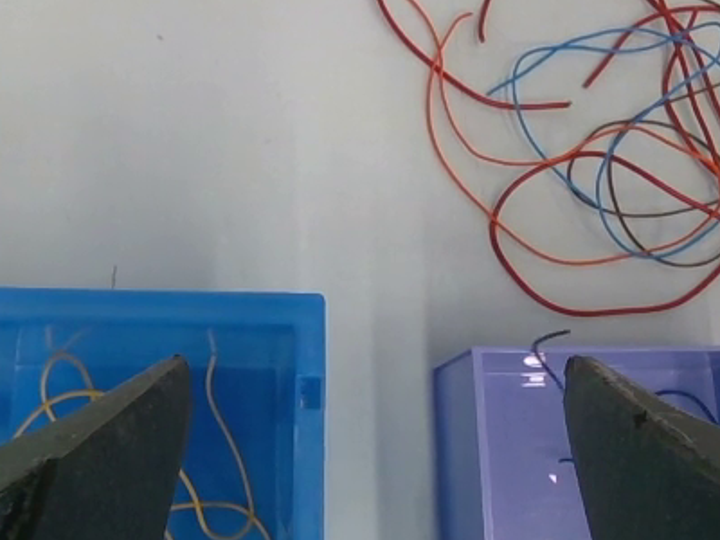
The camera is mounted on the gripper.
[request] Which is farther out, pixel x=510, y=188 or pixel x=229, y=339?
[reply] pixel x=510, y=188
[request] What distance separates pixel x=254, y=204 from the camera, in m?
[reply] 0.381 m
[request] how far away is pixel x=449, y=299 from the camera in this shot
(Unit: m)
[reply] 0.384 m
